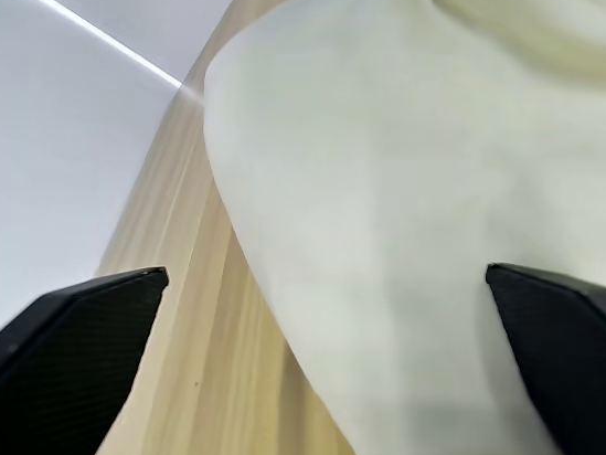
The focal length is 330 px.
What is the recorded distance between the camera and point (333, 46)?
14.7cm

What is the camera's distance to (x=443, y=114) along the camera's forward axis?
113 millimetres

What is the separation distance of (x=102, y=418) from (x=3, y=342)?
2.6cm

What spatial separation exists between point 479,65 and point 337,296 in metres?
0.094

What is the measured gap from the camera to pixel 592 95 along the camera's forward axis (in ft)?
0.319

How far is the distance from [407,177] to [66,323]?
0.319 feet

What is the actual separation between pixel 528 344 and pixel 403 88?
93mm

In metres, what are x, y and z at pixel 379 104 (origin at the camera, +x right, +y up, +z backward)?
(0.029, 0.046, -0.126)

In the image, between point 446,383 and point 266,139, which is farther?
point 266,139

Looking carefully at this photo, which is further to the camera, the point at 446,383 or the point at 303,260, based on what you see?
the point at 303,260

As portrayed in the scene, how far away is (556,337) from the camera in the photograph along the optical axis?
0.066 metres

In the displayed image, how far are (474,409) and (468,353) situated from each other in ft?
0.042

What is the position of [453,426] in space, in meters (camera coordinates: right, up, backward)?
(0.037, -0.049, -0.080)

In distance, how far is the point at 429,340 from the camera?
0.296 feet

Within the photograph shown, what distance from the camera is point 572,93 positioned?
99mm

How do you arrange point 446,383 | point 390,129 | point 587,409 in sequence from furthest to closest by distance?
1. point 390,129
2. point 446,383
3. point 587,409

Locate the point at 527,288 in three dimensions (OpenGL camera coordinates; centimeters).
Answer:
(5.2, -1.4, -7.6)

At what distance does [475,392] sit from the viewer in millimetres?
80

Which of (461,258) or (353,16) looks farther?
(353,16)

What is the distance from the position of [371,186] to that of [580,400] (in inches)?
3.07

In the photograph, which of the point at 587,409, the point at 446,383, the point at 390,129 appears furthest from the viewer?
the point at 390,129

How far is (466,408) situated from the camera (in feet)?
0.263

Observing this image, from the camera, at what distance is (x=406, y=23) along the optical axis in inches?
5.27
